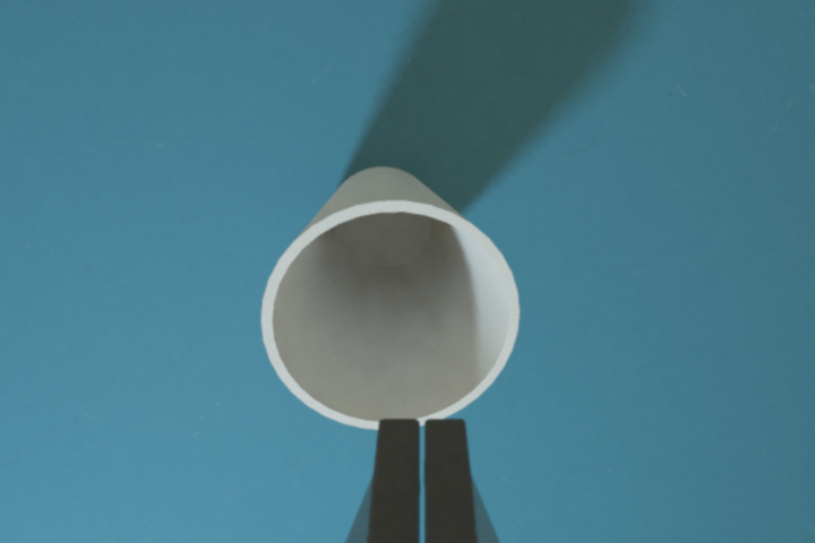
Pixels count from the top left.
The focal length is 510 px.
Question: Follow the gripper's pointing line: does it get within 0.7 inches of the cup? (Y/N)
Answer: N

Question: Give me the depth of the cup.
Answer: Around 8.8 inches.

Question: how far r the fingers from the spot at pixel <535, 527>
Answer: Close to 11.5 inches.

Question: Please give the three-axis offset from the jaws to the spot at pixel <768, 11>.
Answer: Travel 6.3 inches to the right, 3.1 inches up and 7.4 inches forward.

